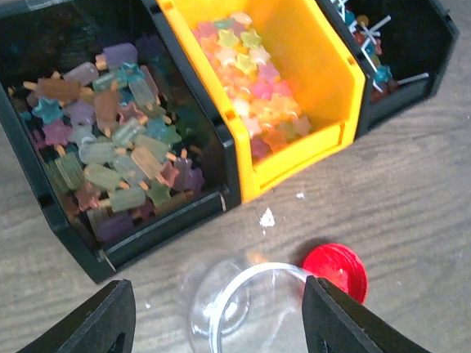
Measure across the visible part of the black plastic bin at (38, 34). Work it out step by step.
Actual size ≈ 11.9 cm
Opposite edges: (16, 155), (191, 67)
Size in the image = √((191 − 16)² + (155 − 67)²) = 196 px
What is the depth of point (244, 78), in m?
0.305
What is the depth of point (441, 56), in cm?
29.6
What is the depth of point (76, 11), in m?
0.216
